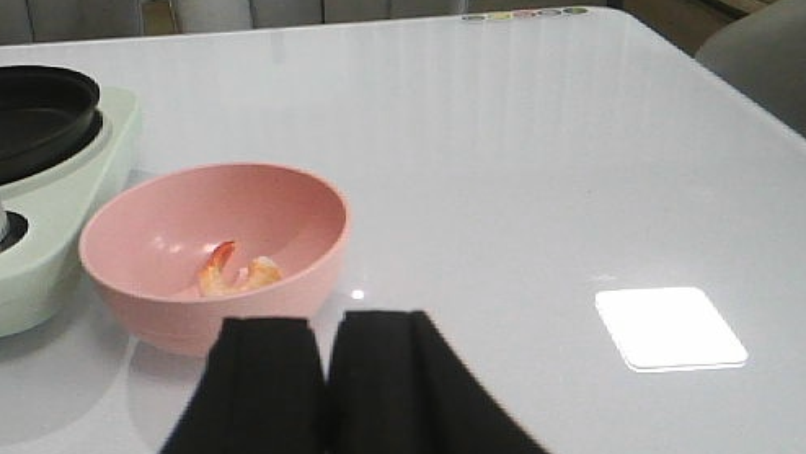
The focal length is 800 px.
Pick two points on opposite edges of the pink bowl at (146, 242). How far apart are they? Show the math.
Actual size ≈ 12.7 cm
Edge pixels: (100, 295), (346, 205)
Size in pixels = √((346 − 100)² + (295 − 205)²) = 262 px
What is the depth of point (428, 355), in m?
0.101
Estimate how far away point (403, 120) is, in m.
0.647
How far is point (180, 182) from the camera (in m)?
0.447
